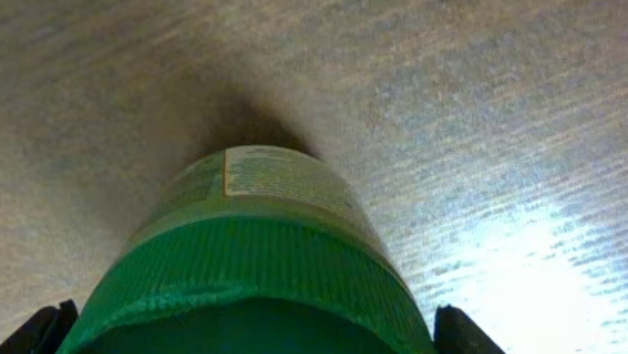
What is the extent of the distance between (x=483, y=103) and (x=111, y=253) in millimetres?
129

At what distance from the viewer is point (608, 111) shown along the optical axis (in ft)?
0.540

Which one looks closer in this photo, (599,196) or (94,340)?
(94,340)

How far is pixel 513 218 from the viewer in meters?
0.170

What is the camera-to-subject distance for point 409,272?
6.74 inches

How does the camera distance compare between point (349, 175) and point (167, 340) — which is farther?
point (349, 175)

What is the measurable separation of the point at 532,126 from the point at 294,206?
104mm

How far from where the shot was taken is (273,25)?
0.490 feet

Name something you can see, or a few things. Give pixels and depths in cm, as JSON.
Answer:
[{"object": "jar", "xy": [259, 236], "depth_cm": 7.6}, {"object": "table", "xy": [581, 298], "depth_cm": 17.8}]

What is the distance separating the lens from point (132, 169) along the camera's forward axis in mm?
155

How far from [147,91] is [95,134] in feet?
0.073

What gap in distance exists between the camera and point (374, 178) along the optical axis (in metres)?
0.163

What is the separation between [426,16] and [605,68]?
0.056 m

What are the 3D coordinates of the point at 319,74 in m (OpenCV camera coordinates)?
(0.001, -0.032, 0.154)

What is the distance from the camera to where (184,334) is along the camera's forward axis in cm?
6.8

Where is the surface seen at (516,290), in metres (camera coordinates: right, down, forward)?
(0.065, 0.037, 0.175)

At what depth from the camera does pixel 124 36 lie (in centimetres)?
14.5

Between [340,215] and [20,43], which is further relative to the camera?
[20,43]
